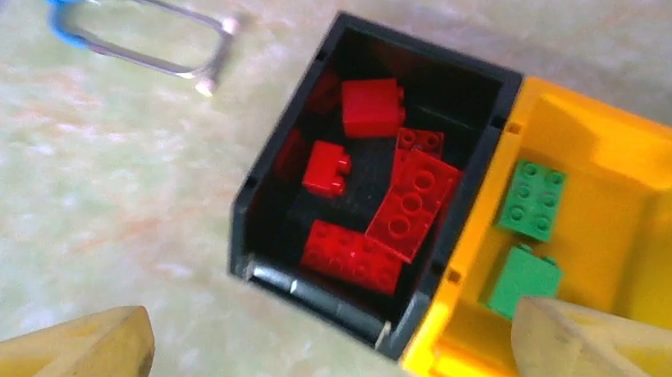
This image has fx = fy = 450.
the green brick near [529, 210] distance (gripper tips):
23.4 centimetres
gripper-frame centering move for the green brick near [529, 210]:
13.2 centimetres right / 8.4 centimetres down
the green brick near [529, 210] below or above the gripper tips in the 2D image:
above
